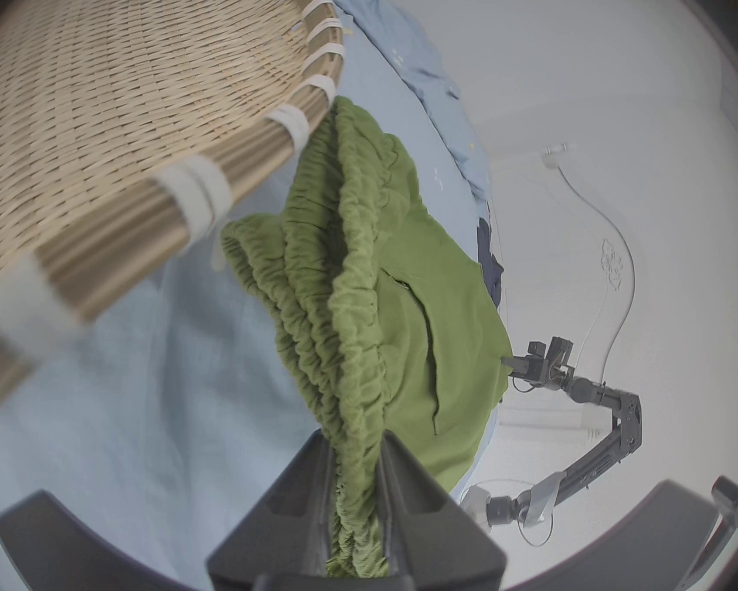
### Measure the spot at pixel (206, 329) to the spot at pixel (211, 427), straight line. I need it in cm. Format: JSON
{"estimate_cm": 4.5}

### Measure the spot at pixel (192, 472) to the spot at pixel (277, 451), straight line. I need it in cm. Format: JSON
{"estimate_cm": 4.7}

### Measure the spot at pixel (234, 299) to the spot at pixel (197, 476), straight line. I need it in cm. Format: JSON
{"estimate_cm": 8.5}

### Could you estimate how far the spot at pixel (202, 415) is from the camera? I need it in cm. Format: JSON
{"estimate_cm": 7.5}

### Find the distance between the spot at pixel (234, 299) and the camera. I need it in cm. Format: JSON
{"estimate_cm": 9.6}

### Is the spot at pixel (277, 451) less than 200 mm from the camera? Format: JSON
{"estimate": true}

